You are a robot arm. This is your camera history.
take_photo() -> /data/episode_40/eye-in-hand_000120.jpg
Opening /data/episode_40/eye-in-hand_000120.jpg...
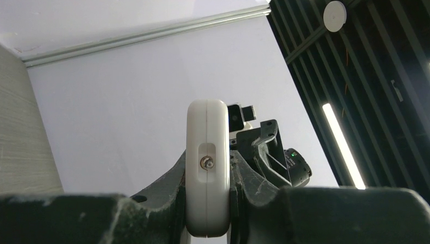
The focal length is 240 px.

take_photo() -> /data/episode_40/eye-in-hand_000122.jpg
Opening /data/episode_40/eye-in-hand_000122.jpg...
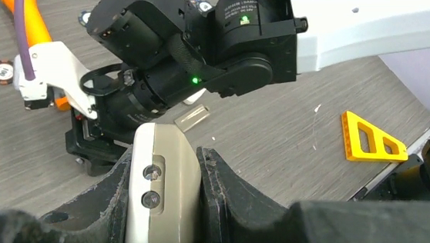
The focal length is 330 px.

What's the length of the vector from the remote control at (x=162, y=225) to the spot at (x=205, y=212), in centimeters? Around 1.4 cm.
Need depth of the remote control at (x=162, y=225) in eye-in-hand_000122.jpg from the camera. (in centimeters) Around 8.6 cm.
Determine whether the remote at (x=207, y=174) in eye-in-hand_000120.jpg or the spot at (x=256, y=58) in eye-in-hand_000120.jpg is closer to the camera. The remote at (x=207, y=174) in eye-in-hand_000120.jpg.
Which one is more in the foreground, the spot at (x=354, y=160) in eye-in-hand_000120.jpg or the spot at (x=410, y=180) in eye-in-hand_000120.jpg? The spot at (x=410, y=180) in eye-in-hand_000120.jpg.
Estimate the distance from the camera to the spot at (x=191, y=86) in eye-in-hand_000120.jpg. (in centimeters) Around 90.1 cm.
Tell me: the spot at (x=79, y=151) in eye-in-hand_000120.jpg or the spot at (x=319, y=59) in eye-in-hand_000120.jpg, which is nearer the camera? The spot at (x=79, y=151) in eye-in-hand_000120.jpg.
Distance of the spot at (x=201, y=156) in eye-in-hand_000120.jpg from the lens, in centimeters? Around 8.9 cm.
